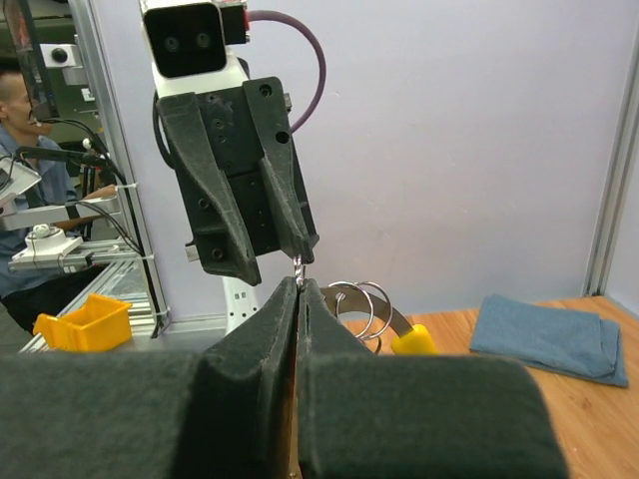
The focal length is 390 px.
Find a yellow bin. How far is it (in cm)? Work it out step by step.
Position in the image: (96, 328)
Endpoints: (36, 322), (129, 322)
Apparent size = 129 − 36 = 93 px
Physical size ≈ 18.9 cm
Distance = focal length × physical size / apparent size = 390 × 18.9 / 93 = 79.3 cm
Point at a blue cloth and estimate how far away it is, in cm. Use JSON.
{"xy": [564, 341], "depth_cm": 71.3}
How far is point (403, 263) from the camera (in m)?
0.887
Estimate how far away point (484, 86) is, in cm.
75.7
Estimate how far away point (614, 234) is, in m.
0.857
